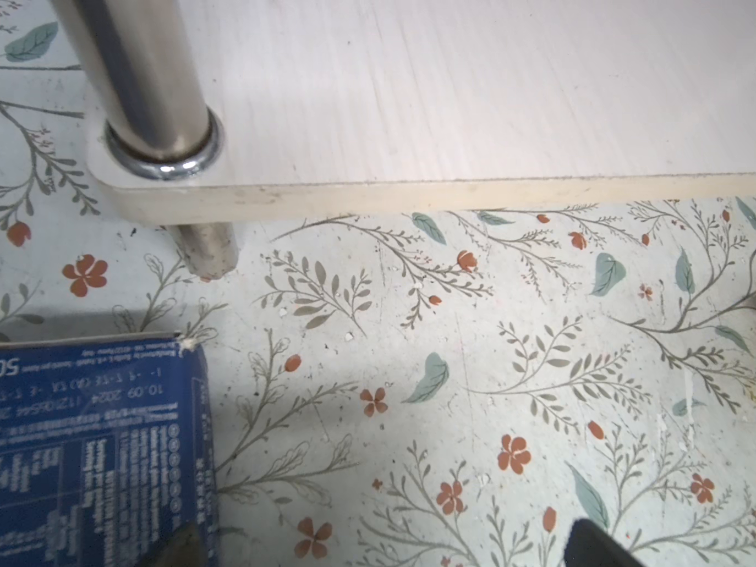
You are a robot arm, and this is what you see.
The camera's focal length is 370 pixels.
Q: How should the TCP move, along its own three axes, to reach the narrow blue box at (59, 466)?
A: Left: 8.9 centimeters, up: 1.1 centimeters, forward: 1.3 centimeters
